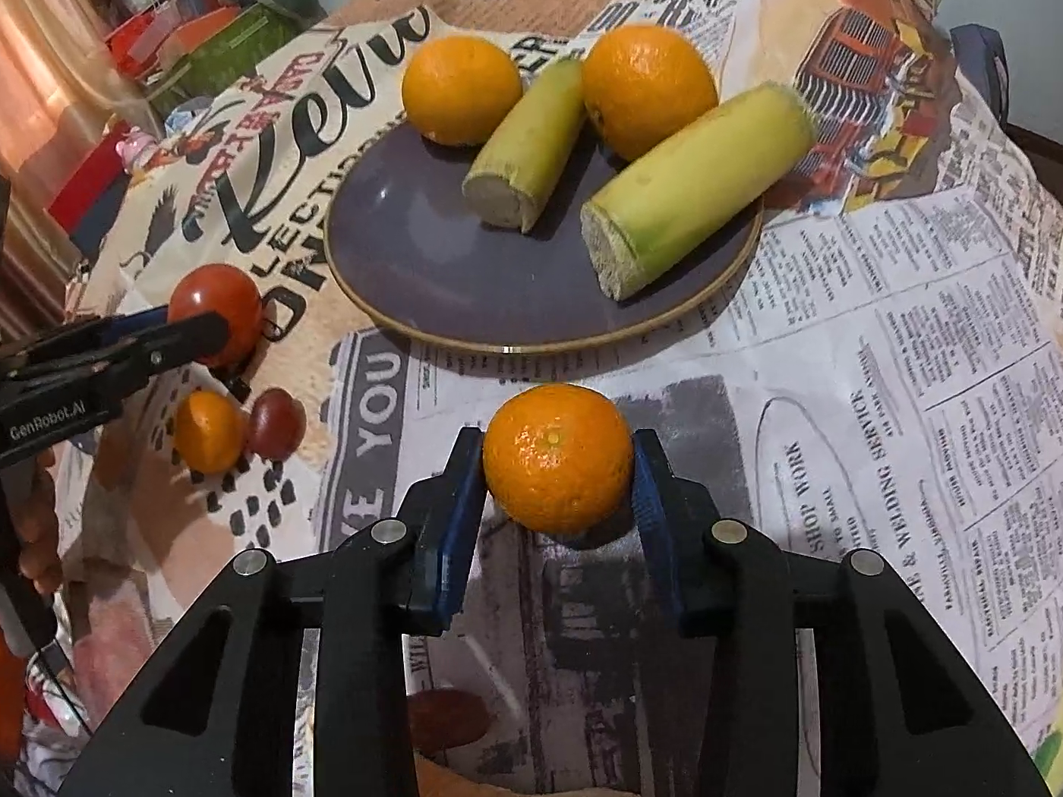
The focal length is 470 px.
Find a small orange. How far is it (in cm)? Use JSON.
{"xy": [556, 445], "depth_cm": 10.0}
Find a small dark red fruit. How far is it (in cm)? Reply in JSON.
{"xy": [278, 417], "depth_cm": 15.4}
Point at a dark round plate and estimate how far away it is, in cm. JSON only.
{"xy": [408, 253], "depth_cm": 19.4}
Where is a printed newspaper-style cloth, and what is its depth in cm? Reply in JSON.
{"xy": [910, 379], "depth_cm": 13.1}
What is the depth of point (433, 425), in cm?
15.5
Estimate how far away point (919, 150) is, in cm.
18.2
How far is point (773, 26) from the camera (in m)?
0.253
